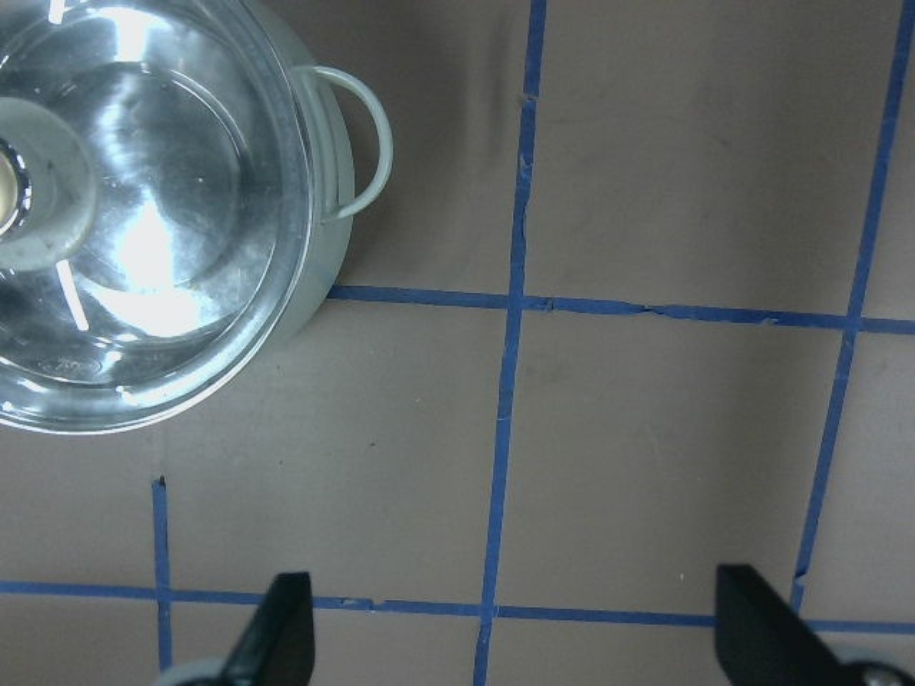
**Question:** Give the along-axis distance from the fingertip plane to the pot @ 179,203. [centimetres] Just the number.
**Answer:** 24.0

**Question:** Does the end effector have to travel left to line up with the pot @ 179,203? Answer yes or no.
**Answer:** Yes

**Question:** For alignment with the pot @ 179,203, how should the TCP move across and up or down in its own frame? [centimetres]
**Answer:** left: 17.6, up: 11.3

